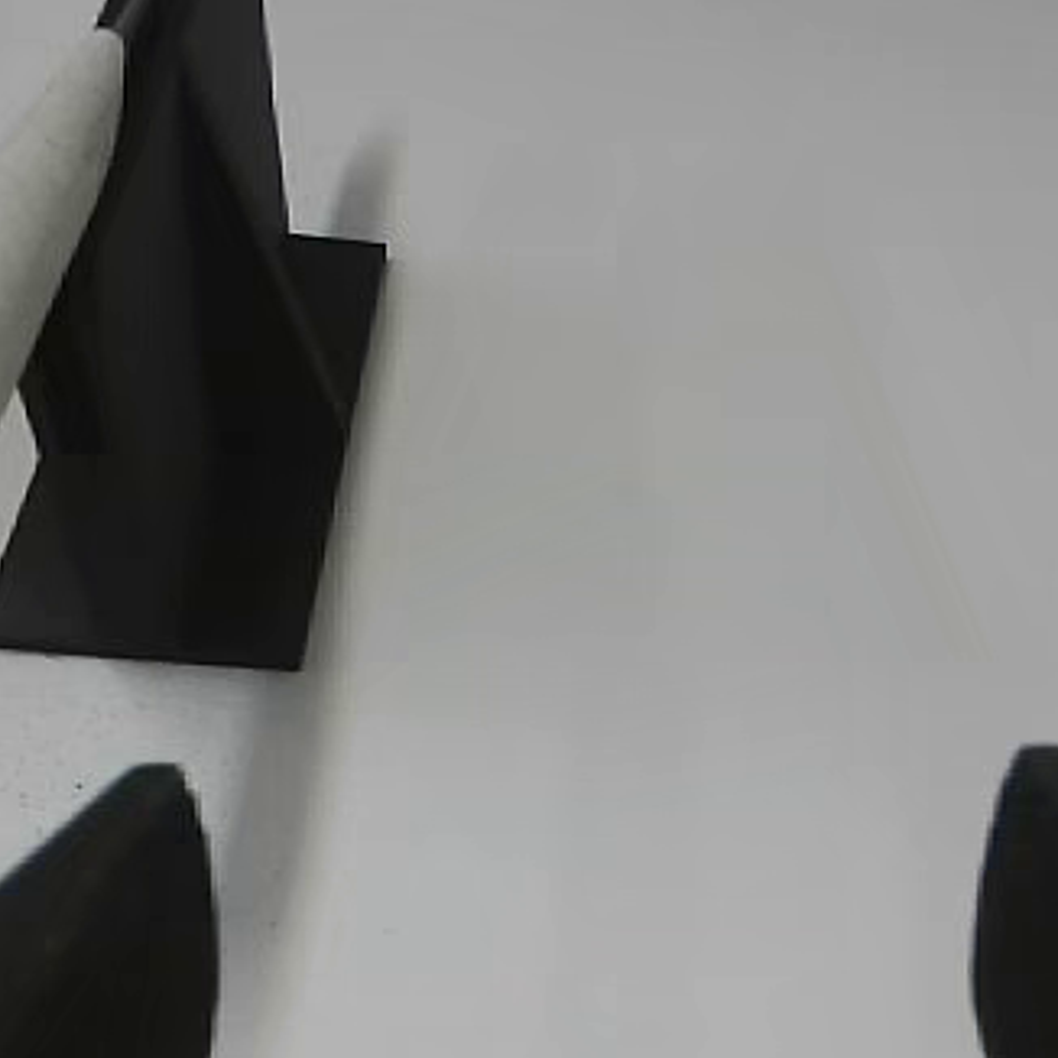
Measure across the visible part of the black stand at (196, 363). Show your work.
Real size ~ 16.8 cm
Opposite edges: (135, 657), (265, 34)
Apparent size = sqrt((265 - 135)**2 + (657 - 34)**2) = 636 px
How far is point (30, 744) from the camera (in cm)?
37.4
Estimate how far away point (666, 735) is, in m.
0.389
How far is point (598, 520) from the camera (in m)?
0.431
